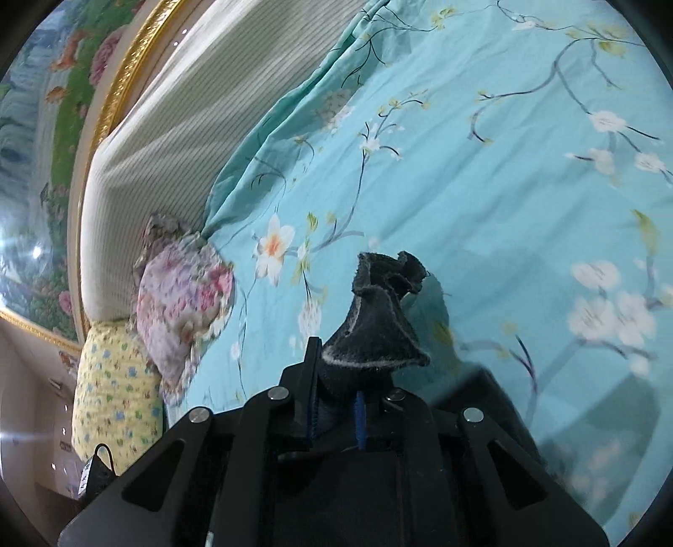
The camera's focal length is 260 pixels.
Relative to the camera, the spot at pixel (465, 176) sits at a depth of 163 mm.
From where the picture was taken, the spot at pixel (411, 127) is about 210 mm away.
From the spot at pixel (495, 401) to the spot at pixel (165, 105) it is 608 mm.
